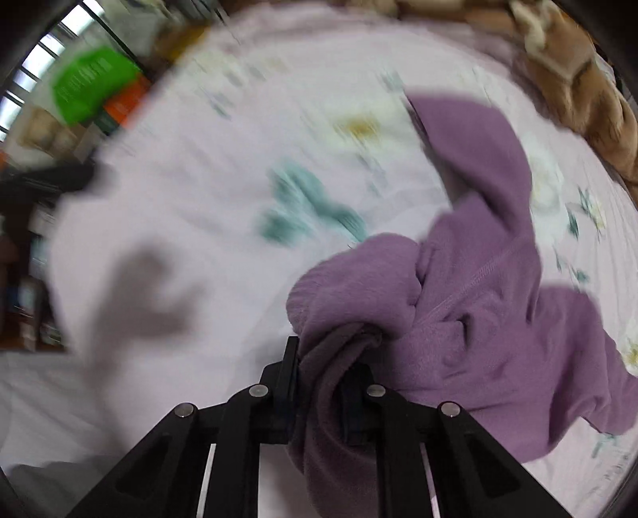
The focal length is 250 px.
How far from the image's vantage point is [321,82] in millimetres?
314

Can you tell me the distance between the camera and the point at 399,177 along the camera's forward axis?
0.254 m

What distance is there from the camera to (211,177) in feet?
0.999

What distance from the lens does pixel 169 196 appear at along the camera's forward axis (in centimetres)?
31.3

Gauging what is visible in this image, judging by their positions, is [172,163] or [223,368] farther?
[172,163]

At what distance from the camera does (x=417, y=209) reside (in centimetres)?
24.3

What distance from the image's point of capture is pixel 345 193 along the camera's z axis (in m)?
0.259

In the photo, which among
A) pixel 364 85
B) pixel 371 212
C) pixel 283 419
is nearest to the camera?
pixel 283 419

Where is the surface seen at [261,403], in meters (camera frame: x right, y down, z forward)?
(-0.018, 0.041, 0.072)

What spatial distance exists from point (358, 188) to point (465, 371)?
21.1 centimetres

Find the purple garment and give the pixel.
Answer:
(478, 287)

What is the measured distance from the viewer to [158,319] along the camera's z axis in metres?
0.237

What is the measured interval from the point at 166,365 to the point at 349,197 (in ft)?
0.883

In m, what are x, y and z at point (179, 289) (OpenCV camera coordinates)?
(-0.158, 0.013, 0.252)

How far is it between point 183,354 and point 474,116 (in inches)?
16.95

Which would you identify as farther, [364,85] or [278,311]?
[364,85]

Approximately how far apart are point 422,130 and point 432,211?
0.403 ft

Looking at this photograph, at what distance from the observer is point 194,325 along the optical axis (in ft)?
0.759
